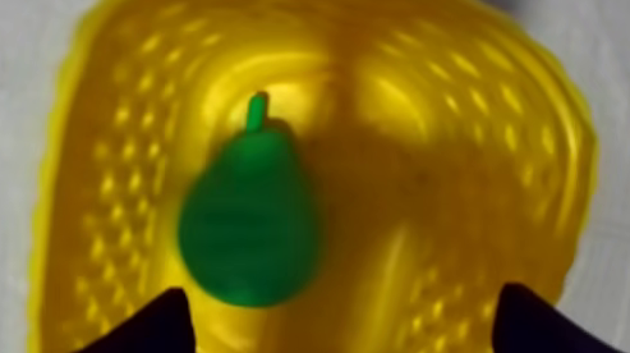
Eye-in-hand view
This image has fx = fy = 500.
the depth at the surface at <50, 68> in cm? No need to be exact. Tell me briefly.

23 cm or so.

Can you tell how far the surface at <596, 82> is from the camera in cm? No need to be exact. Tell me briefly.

24 cm, roughly.

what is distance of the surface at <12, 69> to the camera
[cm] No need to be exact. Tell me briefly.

It's 23 cm away.

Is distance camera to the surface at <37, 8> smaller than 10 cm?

nope

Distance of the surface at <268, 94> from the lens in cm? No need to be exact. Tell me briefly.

Depth: 23 cm.

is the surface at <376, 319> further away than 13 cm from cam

yep

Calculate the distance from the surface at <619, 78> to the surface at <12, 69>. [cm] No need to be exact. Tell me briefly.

approx 34 cm

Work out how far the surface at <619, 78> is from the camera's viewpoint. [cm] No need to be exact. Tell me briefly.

Somewhere near 24 cm.

